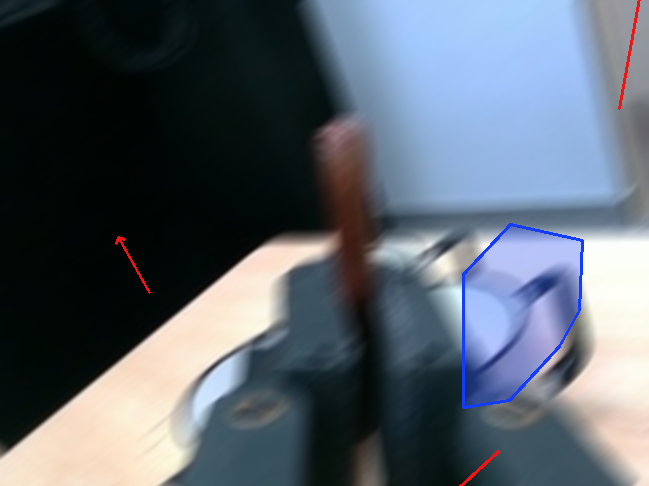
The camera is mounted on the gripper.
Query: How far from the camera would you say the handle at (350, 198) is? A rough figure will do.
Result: 0.10 meters.
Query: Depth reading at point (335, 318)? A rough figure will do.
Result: 0.09 meters.
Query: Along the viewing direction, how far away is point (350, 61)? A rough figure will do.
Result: 1.81 meters.
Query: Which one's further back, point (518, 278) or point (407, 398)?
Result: Point (518, 278).
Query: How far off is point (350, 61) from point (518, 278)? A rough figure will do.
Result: 1.45 meters.
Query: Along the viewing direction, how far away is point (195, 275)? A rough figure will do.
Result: 1.69 meters.
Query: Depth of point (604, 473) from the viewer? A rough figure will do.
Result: 0.06 meters.
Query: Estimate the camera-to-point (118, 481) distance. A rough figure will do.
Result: 0.44 meters.
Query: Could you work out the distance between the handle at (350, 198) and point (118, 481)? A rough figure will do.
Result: 0.42 meters.
